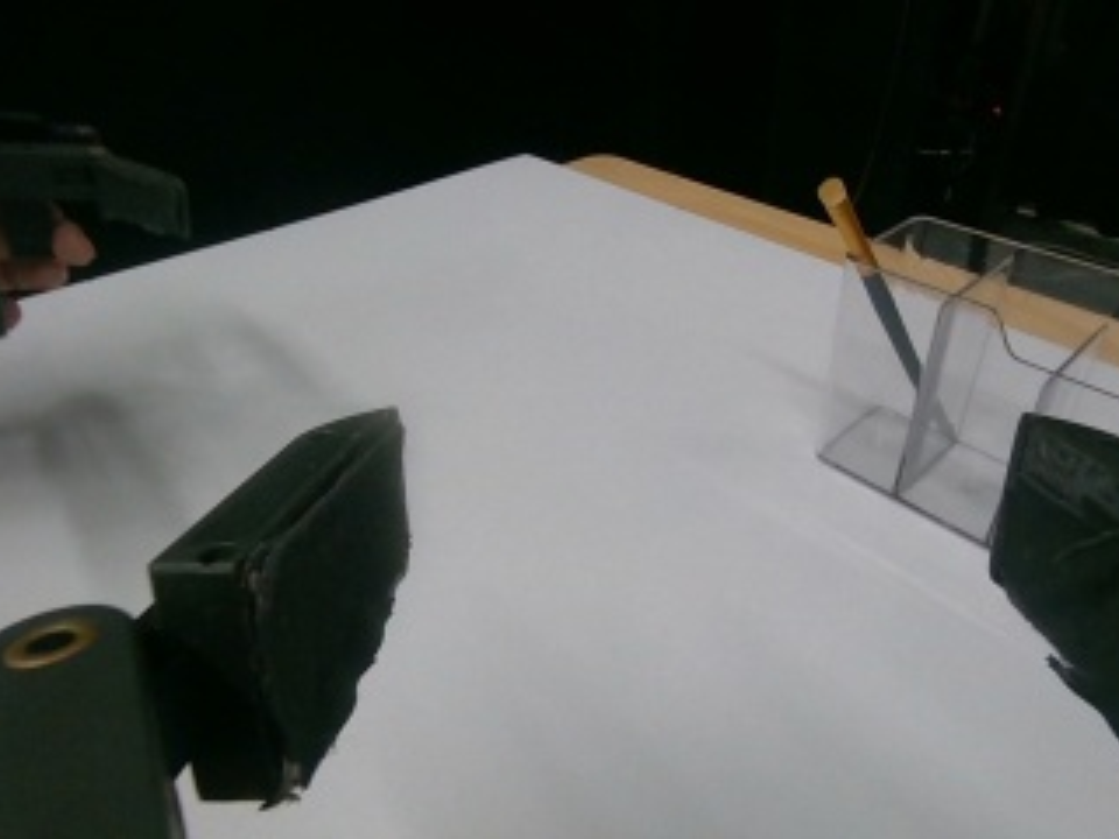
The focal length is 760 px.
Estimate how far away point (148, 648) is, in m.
0.06
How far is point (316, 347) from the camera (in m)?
0.44
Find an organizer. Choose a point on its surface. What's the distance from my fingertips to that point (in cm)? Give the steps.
Where the fingertips would meet: at (684, 463), depth ≈ 11.2 cm
Organizer: at (1050, 337), depth ≈ 30.0 cm
Ahead = object depth - fingertip depth = 30.0 - 11.2 = 18.8 cm
Right of the fingertips ≈ 16.0 cm
Down from the fingertips ≈ -3.9 cm
Distance = √(ahead² + right² + down²) = √(18.8² + 16.0² + (-3.9)²) = 25.0 cm
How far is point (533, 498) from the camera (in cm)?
33.9
